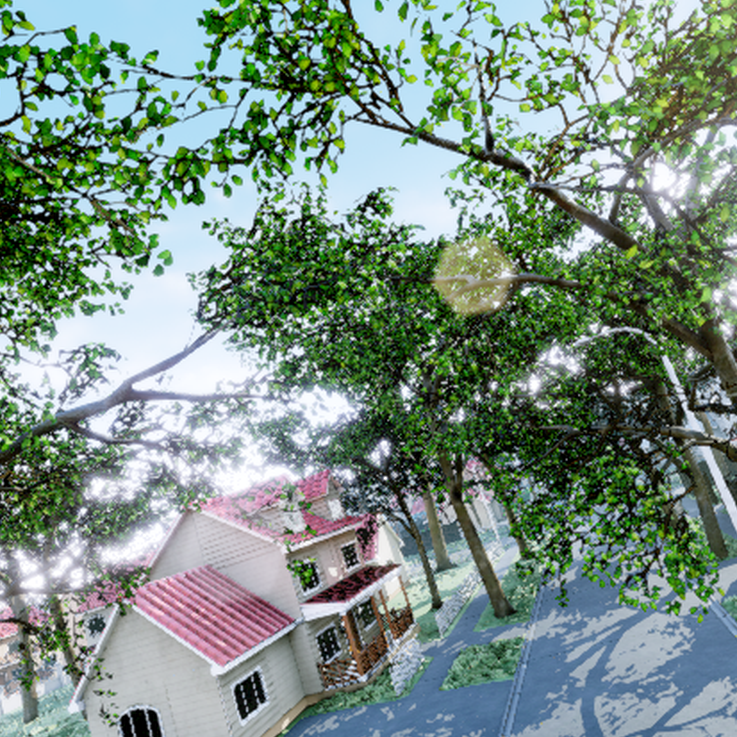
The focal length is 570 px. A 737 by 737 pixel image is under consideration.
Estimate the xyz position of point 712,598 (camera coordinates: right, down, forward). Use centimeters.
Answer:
(1254, 843, 2033)

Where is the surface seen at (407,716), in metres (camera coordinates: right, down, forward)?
(1.31, 11.58, 18.38)

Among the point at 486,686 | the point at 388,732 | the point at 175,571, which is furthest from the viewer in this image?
the point at 175,571

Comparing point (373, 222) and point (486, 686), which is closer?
point (373, 222)

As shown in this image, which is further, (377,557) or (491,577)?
(377,557)

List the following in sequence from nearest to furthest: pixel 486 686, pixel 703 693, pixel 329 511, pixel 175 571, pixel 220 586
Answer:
pixel 703 693 → pixel 486 686 → pixel 220 586 → pixel 175 571 → pixel 329 511

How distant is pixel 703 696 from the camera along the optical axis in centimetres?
1368

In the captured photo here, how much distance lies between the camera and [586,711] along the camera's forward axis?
14.9 m

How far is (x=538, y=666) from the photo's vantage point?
1941 cm

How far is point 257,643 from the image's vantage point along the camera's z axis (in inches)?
820

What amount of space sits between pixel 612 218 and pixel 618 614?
1796 centimetres

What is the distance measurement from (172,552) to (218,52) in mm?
24463

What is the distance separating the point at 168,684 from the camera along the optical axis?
64.3 feet

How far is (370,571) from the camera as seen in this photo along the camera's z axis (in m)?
29.2

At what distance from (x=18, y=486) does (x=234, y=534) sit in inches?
552

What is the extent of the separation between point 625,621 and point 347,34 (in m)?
22.2

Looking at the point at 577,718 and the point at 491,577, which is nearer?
the point at 577,718

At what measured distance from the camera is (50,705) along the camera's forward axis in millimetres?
45772

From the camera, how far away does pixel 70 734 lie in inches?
1273

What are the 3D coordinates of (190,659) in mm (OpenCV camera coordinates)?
(-6210, 10185, 19451)

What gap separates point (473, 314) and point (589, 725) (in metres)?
18.1

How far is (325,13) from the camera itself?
540cm

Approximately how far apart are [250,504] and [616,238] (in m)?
19.9
